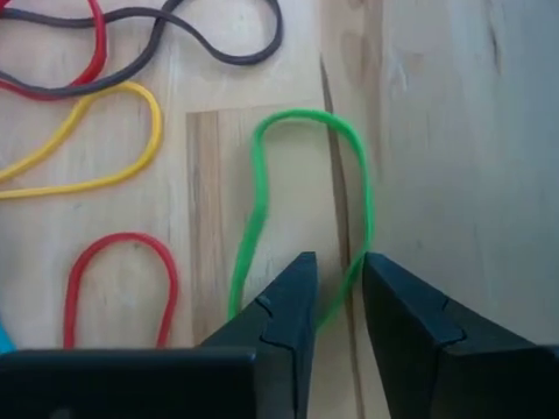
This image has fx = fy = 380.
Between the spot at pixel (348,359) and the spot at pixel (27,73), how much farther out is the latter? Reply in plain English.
The spot at pixel (27,73) is farther from the camera than the spot at pixel (348,359) by 2.5 centimeters.
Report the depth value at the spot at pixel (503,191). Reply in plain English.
The estimated depth of the spot at pixel (503,191) from the camera is 10.6 centimeters.
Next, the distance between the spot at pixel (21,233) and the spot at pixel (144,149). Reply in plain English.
The spot at pixel (144,149) lies at a distance from the spot at pixel (21,233) of about 4.4 centimeters.
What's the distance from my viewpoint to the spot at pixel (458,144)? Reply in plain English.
The camera depth at the spot at pixel (458,144) is 11.0 centimeters.
